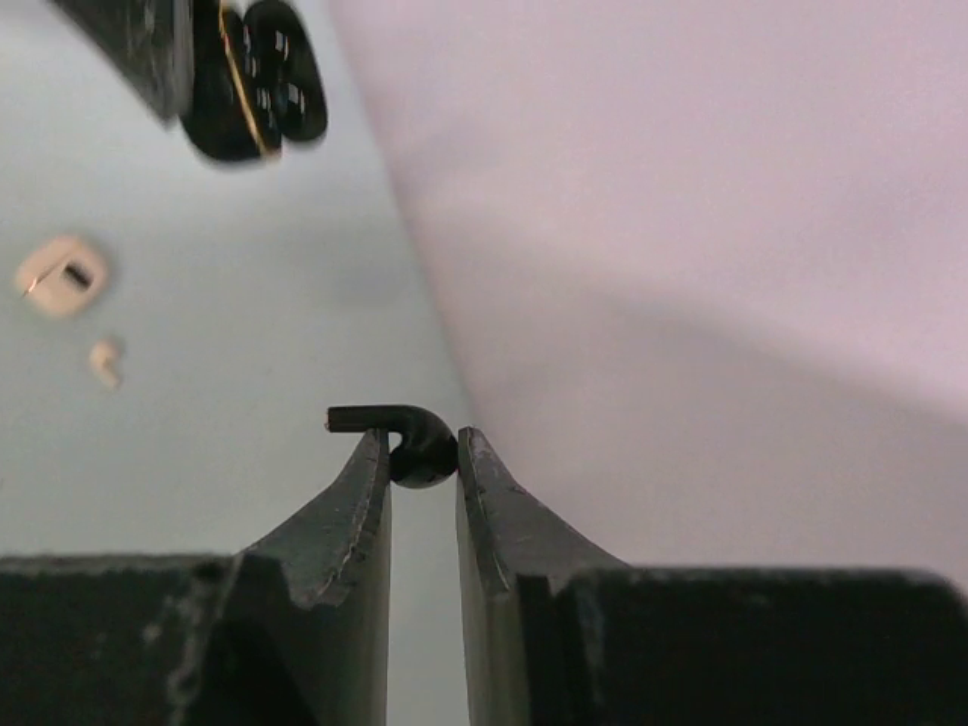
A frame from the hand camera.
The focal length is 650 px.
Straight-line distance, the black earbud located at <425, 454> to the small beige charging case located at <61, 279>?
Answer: about 37.0 centimetres
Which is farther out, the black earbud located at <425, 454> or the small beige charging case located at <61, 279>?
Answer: the small beige charging case
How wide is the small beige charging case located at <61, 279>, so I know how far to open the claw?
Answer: about 5.2 centimetres
